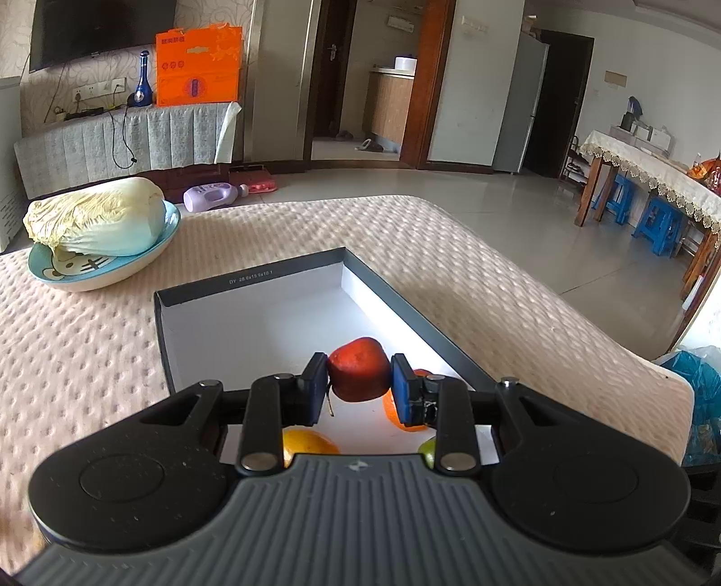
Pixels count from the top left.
To get the red fruit near [359, 369] over to the plate near [73, 277], would it have to go right or left in the image?
left
With respect to the camera, is the red fruit near [359, 369] moved farther or closer when it's brought to the plate near [73, 277]?
farther
To be placed on the plate near [73, 277], does the red fruit near [359, 369] have to go down or up in the frame?
up
